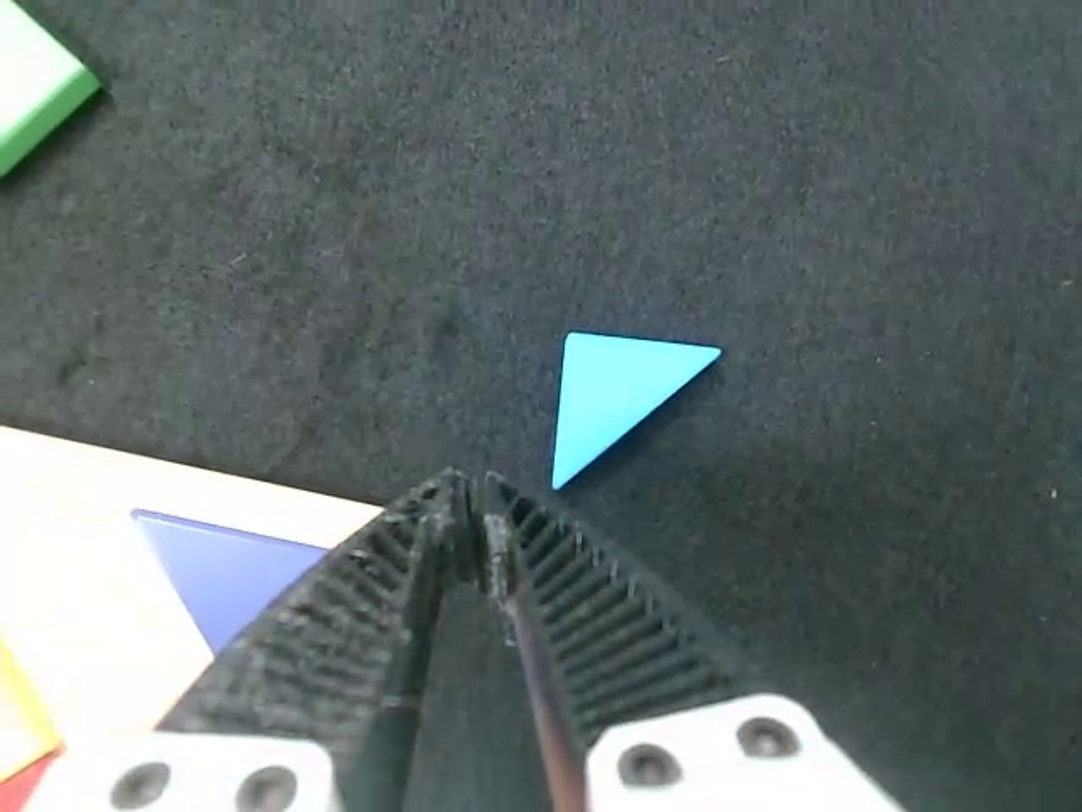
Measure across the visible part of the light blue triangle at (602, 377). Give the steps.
Physical size ~ 2.4 cm
Endpoints: (568, 334), (639, 422)
Size in the image = sqrt((639 - 568)**2 + (422 - 334)**2) = 113 px
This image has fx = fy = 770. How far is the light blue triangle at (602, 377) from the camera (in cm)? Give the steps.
Distance from the camera = focal length * physical size / size in the image = 770 * 2.4 / 113 = 16.4 cm
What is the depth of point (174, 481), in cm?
16.8
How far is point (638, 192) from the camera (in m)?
0.179
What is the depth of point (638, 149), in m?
0.180
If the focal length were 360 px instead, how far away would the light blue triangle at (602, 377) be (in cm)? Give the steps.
Distance from the camera = focal length * physical size / size in the image = 360 * 2.4 / 113 = 7.6 cm
